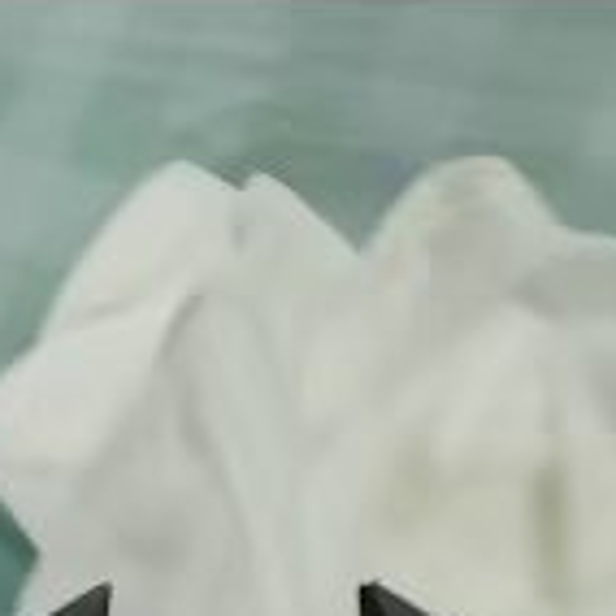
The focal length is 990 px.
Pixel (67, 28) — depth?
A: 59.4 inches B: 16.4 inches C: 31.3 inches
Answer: B
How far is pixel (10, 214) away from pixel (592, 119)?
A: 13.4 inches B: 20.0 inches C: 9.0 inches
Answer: C
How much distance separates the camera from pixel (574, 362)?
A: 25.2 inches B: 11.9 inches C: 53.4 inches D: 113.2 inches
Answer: B
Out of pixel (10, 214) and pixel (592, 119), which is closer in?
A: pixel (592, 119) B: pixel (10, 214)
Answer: A
